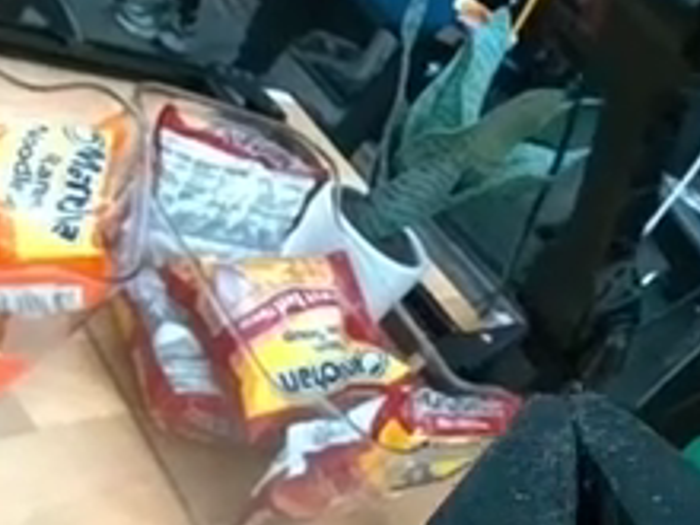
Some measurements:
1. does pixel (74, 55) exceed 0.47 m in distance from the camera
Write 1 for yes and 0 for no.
1
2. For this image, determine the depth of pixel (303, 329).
55.7 cm.
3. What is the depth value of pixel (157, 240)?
59.2 cm.
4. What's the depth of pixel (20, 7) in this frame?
79.2 cm.
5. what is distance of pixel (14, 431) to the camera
48.5 cm.
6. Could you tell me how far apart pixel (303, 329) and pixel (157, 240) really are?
10.2 cm.
